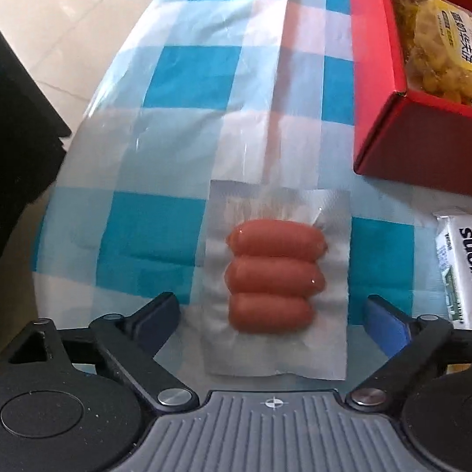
- What's the actual width across the sausage pack near (275, 245) in cm? Leave out the unit.
= 6.8
- For this image, determine the depth of the sausage pack near (275, 245). Give it in cm. Leave out the unit.
= 14.6
- Between the red box near (418, 137) and the sausage pack near (275, 245), what's the distance in cm? Leave out the unit.
= 7.8
